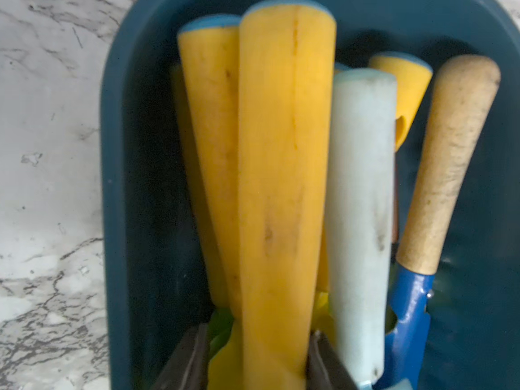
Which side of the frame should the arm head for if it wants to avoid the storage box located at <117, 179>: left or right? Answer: right
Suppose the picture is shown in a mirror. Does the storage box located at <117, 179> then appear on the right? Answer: yes
